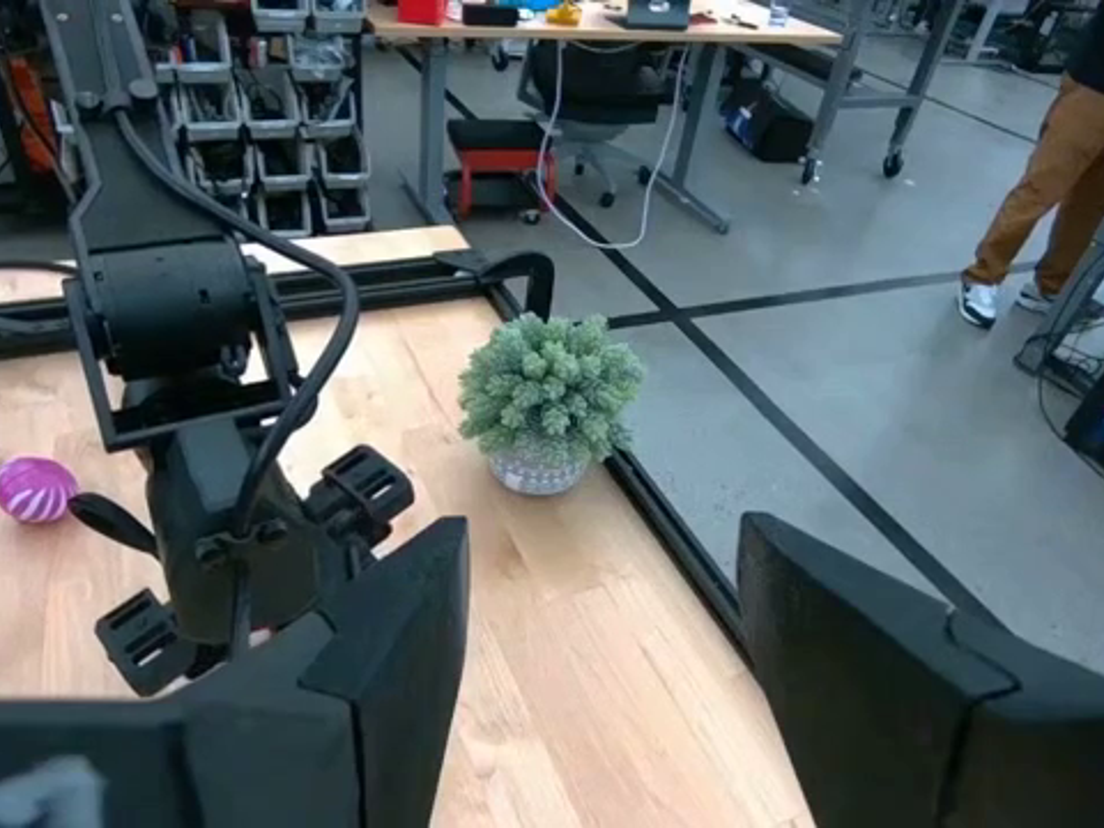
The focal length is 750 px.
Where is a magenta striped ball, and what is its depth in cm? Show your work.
Pixel: (33, 486)
Edge pixels: (35, 458), (35, 520)
Apparent size = 520 - 458 = 62 px
True size ≈ 4.5 cm
Depth = focal length · true size / apparent size = 750 · 4.5 / 62 = 54.4 cm
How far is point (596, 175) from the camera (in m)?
3.405
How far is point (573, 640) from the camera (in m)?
0.526
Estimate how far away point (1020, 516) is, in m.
1.941
